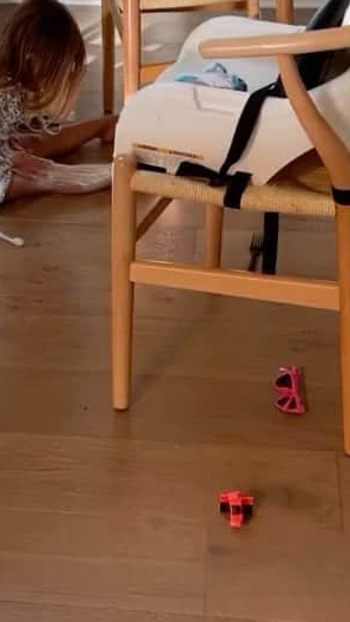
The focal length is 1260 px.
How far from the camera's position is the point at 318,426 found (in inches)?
84.5

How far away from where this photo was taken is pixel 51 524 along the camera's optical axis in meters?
1.93

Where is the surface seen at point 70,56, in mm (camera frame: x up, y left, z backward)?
(573, 236, -2813)

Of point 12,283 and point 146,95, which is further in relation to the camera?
point 12,283

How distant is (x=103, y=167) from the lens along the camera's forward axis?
292cm

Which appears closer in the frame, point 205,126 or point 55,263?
point 205,126

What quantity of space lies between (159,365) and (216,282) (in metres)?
0.34

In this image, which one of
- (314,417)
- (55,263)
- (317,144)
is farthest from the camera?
(55,263)

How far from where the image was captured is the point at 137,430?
213 cm

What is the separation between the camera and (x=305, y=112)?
1771mm

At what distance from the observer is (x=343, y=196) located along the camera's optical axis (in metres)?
1.88

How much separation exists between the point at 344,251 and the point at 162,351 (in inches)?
20.6

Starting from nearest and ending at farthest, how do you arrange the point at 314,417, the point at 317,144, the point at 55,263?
the point at 317,144 < the point at 314,417 < the point at 55,263

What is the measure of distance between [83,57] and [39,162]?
0.27 metres

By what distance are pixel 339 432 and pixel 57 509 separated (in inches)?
19.6

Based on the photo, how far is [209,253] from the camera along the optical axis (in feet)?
7.85

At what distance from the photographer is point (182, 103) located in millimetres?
1910

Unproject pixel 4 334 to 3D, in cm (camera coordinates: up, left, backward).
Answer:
(-4, 32, -237)

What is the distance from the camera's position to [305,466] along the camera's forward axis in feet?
6.74

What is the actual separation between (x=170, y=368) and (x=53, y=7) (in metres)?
0.93

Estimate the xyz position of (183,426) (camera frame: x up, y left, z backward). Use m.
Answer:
(-0.19, -0.01, -2.14)

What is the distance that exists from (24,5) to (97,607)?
140 cm
